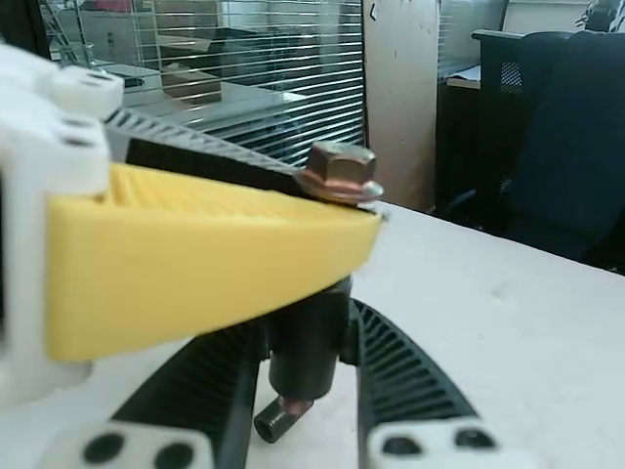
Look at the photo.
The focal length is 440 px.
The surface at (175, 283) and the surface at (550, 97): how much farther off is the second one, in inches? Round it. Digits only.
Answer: 18
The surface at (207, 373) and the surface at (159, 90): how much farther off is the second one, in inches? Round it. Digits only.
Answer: 32
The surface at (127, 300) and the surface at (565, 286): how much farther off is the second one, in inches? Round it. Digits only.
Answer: 14
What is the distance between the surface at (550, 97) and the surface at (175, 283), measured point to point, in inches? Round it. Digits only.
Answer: 22
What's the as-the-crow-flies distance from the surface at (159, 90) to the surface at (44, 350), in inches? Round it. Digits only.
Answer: 37
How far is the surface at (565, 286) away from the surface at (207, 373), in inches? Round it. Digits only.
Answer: 17
